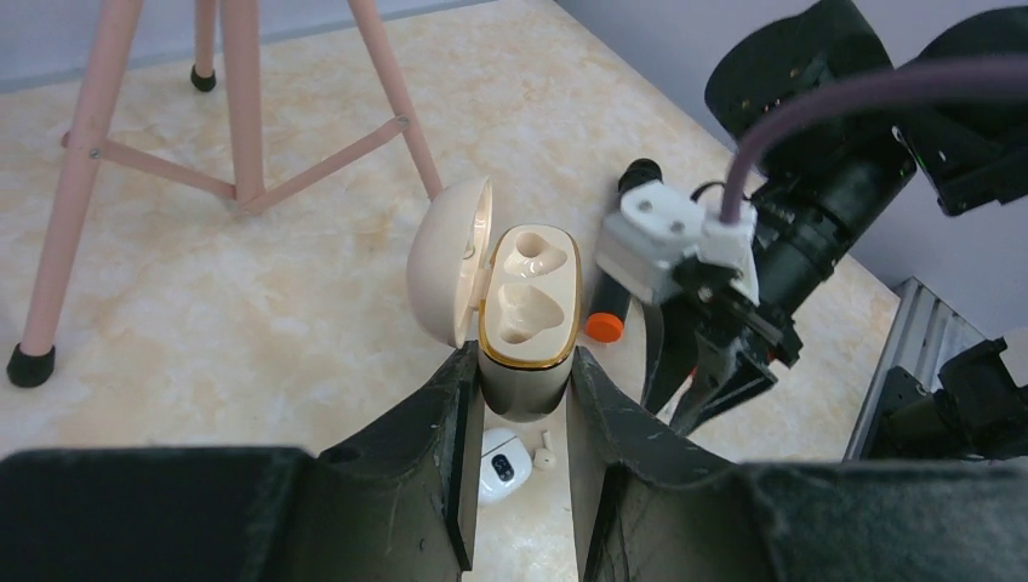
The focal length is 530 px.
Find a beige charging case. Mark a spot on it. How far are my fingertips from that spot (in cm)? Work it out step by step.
Where the fingertips would meet: at (522, 359), depth ≈ 14.9 cm
Beige charging case: at (523, 290), depth ≈ 12.5 cm
Forward = object depth − fingertip depth = 12.5 − 14.9 = -2.4 cm
Right of the fingertips ≈ 0.0 cm
Down from the fingertips ≈ -1.9 cm
Distance = √(forward² + right² + down²) = √((-2.4)² + 0.0² + (-1.9)²) = 3.1 cm
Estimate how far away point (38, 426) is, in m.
0.30
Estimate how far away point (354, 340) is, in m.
0.40
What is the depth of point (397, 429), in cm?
8.6
